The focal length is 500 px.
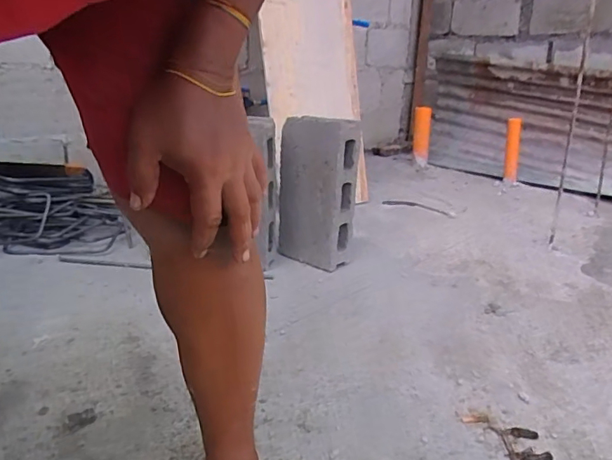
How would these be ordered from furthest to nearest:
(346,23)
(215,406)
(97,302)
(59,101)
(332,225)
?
(346,23)
(59,101)
(332,225)
(97,302)
(215,406)

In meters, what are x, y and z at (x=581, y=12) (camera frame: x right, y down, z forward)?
(1.349, -1.063, 2.429)

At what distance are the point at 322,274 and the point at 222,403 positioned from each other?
82.9cm

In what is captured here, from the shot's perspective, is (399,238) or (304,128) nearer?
(304,128)

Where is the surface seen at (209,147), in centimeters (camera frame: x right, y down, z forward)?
(-7.7, -6.6, 39.5)

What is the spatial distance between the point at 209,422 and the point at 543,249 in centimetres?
136.1

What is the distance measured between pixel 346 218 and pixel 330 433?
0.686 m

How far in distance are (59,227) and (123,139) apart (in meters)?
1.208

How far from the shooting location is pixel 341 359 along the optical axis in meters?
0.975

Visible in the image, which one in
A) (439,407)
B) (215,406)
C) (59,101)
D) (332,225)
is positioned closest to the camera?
(215,406)

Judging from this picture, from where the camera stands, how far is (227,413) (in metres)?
0.541

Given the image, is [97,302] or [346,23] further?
[346,23]

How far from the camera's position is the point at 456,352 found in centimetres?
100.2

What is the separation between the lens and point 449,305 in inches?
47.86

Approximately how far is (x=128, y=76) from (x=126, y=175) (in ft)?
0.270

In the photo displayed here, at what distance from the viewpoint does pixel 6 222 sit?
1507 millimetres

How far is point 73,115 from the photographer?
1.708 meters

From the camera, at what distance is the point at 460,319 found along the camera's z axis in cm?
114.6

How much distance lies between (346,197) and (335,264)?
18.7 cm

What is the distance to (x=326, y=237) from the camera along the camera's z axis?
1322mm

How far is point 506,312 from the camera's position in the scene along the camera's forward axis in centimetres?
117.6

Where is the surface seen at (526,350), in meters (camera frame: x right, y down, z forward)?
(0.456, 0.249, 1.027)

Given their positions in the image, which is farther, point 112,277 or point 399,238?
point 399,238
